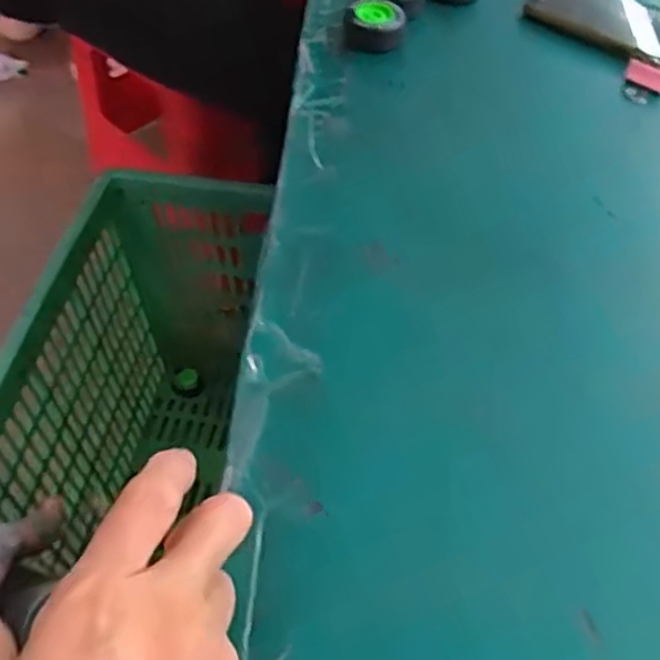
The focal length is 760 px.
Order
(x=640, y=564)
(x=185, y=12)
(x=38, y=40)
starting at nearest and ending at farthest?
(x=640, y=564) → (x=185, y=12) → (x=38, y=40)

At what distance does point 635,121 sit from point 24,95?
1.499 m

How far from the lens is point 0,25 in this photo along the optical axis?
68.03 inches

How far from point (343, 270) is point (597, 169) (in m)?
0.207

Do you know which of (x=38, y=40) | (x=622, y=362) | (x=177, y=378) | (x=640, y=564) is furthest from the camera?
(x=38, y=40)

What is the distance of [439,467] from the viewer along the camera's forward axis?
0.389 metres

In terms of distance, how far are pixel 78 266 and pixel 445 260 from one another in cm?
52.5

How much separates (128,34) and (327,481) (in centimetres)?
123.7

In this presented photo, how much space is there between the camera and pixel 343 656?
1.165 feet

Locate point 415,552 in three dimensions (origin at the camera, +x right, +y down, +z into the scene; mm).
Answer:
(41, 106, 368)

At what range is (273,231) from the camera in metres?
0.475

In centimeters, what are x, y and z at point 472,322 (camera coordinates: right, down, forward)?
(8.7, -0.5, 45.6)

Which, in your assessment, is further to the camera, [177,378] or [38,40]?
[38,40]

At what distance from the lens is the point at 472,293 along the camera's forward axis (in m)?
0.469

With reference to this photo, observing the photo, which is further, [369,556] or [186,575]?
[369,556]

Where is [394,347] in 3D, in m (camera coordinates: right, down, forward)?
(0.038, 0.010, 0.440)

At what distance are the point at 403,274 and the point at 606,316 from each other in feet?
0.421

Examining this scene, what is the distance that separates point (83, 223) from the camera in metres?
0.886

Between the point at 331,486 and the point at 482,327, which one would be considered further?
the point at 482,327

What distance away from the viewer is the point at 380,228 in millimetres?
493

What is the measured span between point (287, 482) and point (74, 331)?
0.576 meters

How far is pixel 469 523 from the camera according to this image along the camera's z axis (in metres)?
0.373

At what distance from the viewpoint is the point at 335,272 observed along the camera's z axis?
47.1 cm
